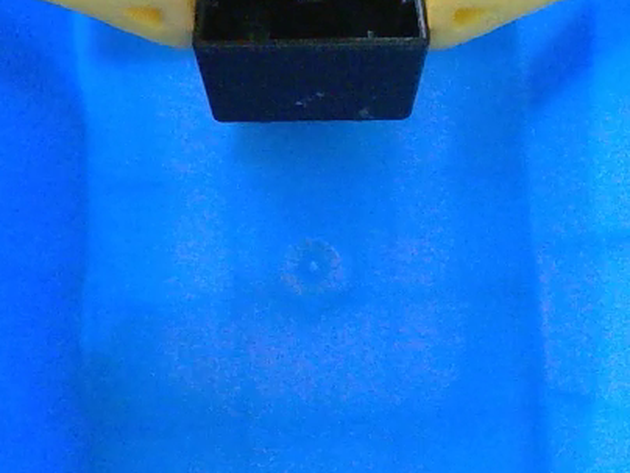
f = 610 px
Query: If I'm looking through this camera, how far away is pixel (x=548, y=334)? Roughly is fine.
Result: The camera is 0.16 m from pixel (x=548, y=334).
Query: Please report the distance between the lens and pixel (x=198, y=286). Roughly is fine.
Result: 0.17 m, roughly.
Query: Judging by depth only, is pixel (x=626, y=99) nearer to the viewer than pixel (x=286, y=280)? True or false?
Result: True.
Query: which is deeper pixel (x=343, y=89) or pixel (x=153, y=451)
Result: Pixel (x=153, y=451) is the farther one.
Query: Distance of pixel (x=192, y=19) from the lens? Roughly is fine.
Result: 0.08 m from the camera.
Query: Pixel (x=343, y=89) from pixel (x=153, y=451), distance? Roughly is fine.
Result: Around 0.12 m, point to point.
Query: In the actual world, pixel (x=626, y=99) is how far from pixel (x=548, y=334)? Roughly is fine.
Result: The distance is about 0.06 m.
